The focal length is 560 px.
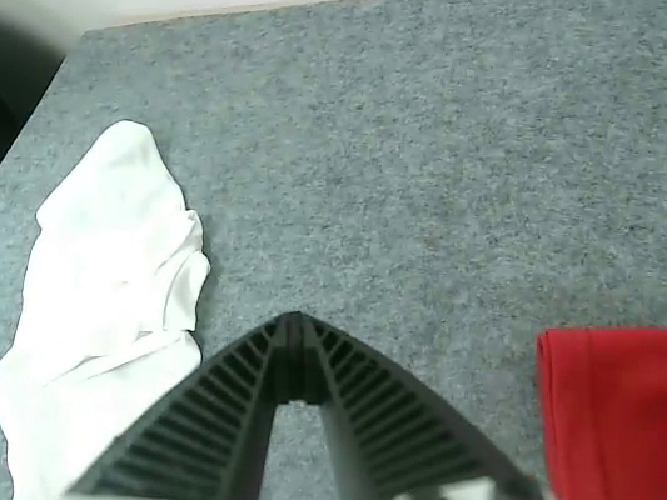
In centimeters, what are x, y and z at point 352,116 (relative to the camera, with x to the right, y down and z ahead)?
(1.3, -9.5, 39.8)

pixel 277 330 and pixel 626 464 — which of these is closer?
pixel 277 330

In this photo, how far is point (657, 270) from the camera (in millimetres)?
284

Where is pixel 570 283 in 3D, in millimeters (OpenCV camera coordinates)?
(123, 17, 294)

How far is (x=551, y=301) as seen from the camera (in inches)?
11.46

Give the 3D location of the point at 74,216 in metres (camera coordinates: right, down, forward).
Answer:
(-0.180, -0.023, 0.395)

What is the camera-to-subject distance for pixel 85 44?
0.55m

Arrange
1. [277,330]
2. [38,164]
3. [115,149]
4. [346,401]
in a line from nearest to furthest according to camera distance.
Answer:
[346,401], [277,330], [115,149], [38,164]

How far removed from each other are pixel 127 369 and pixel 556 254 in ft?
0.82

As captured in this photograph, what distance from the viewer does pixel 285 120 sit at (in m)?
0.42

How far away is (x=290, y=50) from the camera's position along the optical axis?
1.500 ft

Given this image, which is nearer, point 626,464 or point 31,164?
point 626,464

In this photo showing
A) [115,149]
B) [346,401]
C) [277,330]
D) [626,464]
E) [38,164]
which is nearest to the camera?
[346,401]

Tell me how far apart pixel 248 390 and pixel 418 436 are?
0.105ft

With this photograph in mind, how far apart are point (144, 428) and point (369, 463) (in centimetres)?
3.6

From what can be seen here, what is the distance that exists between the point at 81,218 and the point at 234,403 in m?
0.34

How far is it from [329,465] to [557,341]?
0.13m

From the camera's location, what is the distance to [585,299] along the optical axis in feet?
0.94

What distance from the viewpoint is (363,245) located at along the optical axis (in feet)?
1.12

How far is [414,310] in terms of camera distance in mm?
309

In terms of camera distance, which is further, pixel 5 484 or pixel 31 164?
pixel 31 164

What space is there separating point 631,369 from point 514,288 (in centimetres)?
6.6

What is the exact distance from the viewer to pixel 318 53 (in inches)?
17.54
